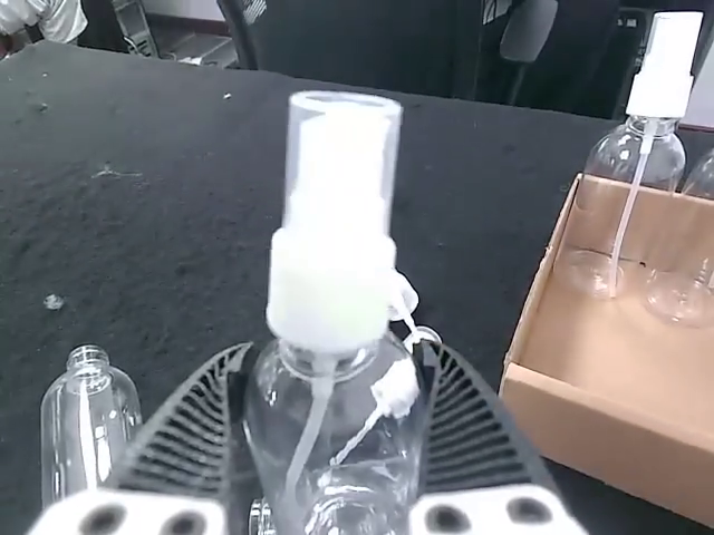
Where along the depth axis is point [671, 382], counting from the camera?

245 millimeters

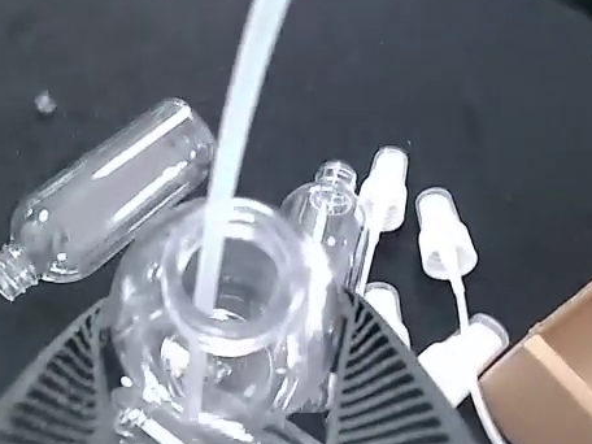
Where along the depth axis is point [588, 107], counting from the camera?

345 millimeters

